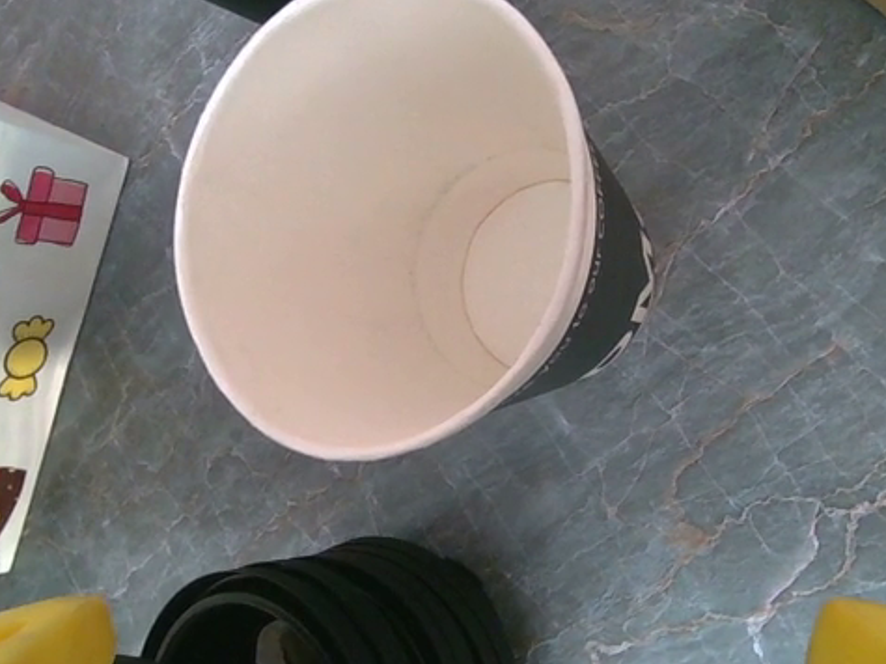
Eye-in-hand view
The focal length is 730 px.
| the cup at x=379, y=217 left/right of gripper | left |
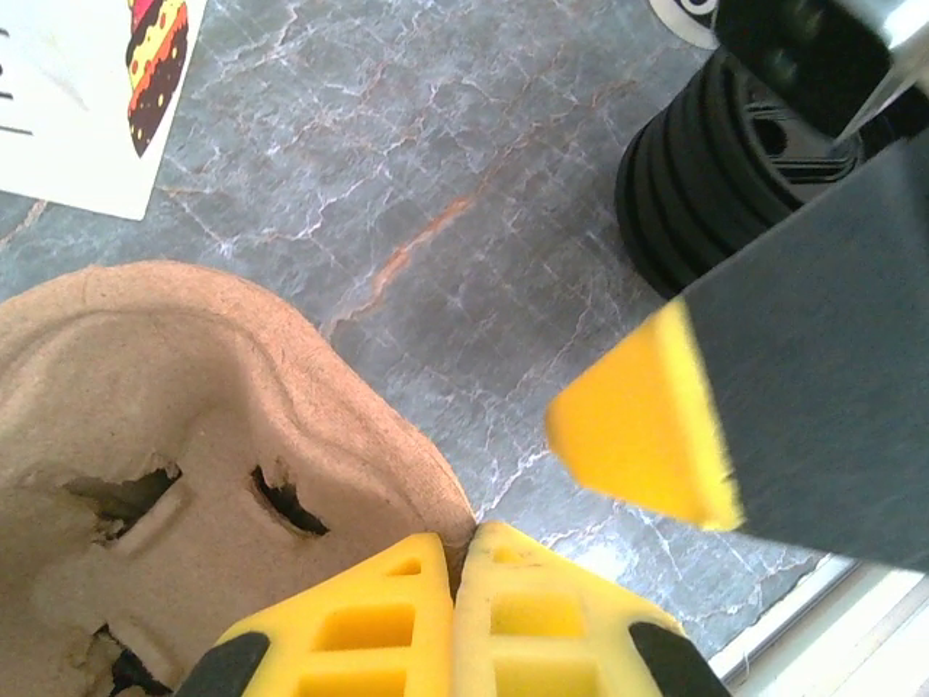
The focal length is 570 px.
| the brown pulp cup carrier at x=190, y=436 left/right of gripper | left |
